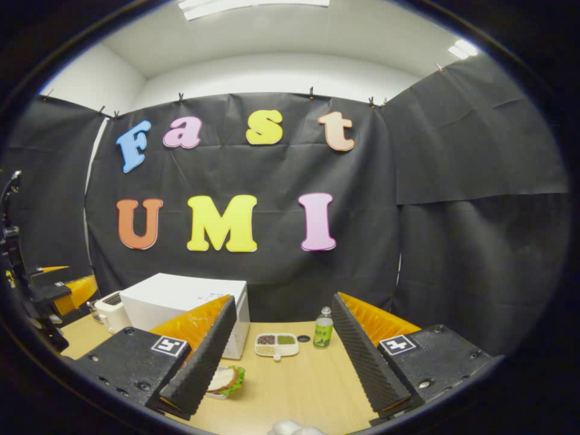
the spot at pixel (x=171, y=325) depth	0.082 m.
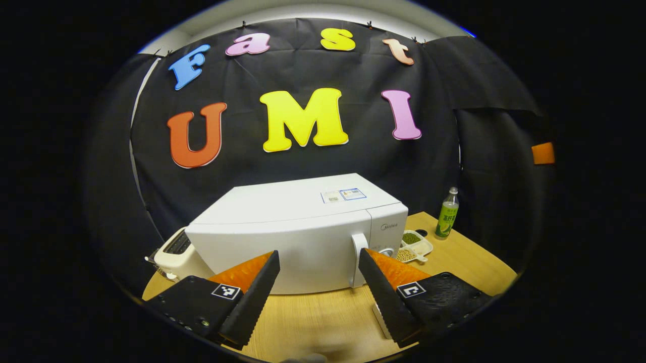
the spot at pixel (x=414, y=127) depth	0.632 m.
